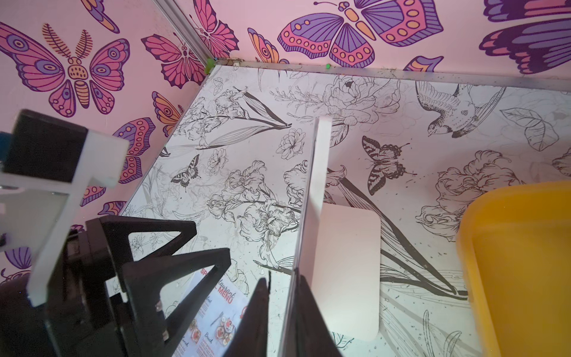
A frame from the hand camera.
Query: How far from the camera would you say the spot at pixel (x=174, y=198) is?
1. 814 mm 2. 1438 mm 3. 261 mm 4. 461 mm
Result: 4
Query: So which is further, the spot at pixel (x=428, y=120) or the spot at pixel (x=317, y=322)?
1. the spot at pixel (x=317, y=322) 2. the spot at pixel (x=428, y=120)
Result: 2
Query: Tell me the distance between the spot at pixel (x=427, y=166) and the spot at pixel (x=445, y=128).
1. 63 mm 2. 13 mm 3. 29 mm 4. 138 mm
Result: 1
Query: Can you tell if the spot at pixel (x=427, y=166) is more than 100 mm away from the camera?
1. Yes 2. No
Result: 1
